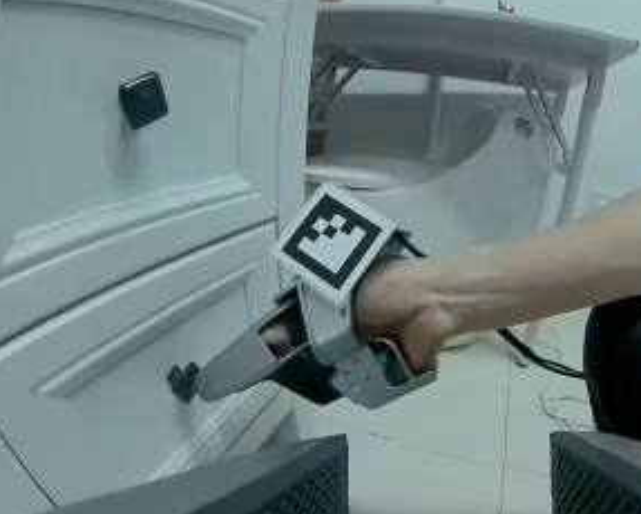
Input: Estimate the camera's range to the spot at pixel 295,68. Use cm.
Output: The distance between the lens and the spot at pixel 295,68 is 31.8 cm.
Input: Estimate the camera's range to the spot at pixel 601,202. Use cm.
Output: The distance between the lens and the spot at pixel 601,202 is 81.0 cm.
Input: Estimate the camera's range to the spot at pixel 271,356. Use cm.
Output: The distance between the lens and the spot at pixel 271,356 is 24.1 cm.
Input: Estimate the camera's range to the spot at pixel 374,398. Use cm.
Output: The distance between the lens and the spot at pixel 374,398 is 22.7 cm.
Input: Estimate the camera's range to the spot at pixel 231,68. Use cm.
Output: The distance between the lens and the spot at pixel 231,68 is 26.1 cm.
